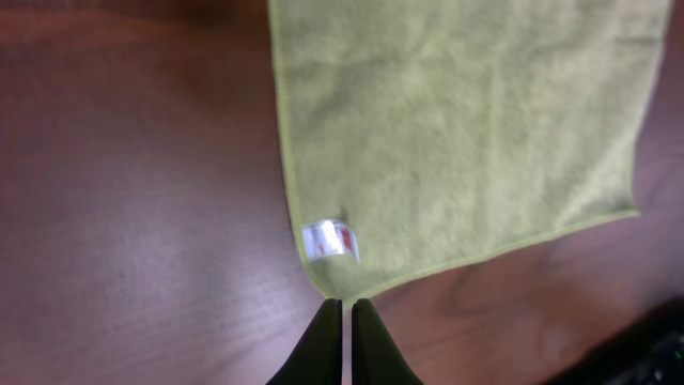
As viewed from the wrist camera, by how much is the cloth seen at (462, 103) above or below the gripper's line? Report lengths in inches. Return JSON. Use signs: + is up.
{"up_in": 1.0}
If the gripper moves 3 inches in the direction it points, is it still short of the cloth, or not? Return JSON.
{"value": true}
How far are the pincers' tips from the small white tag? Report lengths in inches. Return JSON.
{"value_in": 4.9}
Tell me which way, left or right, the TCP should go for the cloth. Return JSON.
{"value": "right"}
